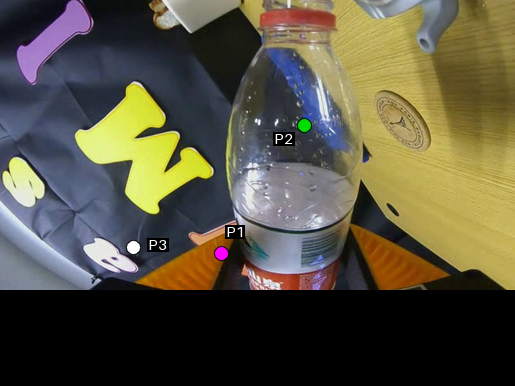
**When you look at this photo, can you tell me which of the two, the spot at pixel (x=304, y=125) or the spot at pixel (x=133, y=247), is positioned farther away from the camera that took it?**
The spot at pixel (x=133, y=247).

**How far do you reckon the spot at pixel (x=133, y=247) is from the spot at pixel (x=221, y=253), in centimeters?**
Around 85.1 centimetres.

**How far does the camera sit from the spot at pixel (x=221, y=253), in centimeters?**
Around 11.3 centimetres.

